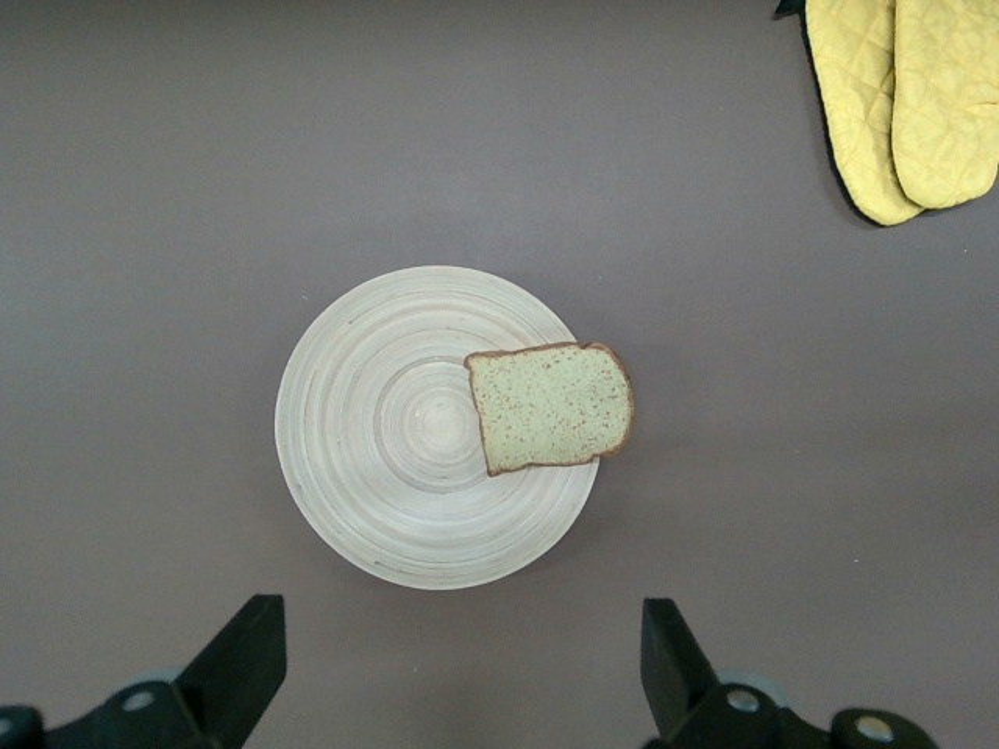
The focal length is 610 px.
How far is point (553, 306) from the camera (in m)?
0.577
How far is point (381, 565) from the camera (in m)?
0.565
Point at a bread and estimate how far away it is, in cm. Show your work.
Location: (553, 404)
Opposite edges: (478, 415), (633, 395)
Apparent size = √((633 − 478)² + (415 − 395)²) = 156 px
Actual size ≈ 14.1 cm
Depth = focal length × actual size ÷ apparent size = 610 × 14.1 ÷ 156 = 55.1 cm
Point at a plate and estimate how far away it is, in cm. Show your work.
Location: (376, 420)
Opposite edges: (402, 269), (461, 587)
Apparent size = √((461 − 402)² + (587 − 269)²) = 323 px
Actual size ≈ 29.8 cm
Depth = focal length × actual size ÷ apparent size = 610 × 29.8 ÷ 323 = 56.3 cm
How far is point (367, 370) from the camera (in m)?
0.567
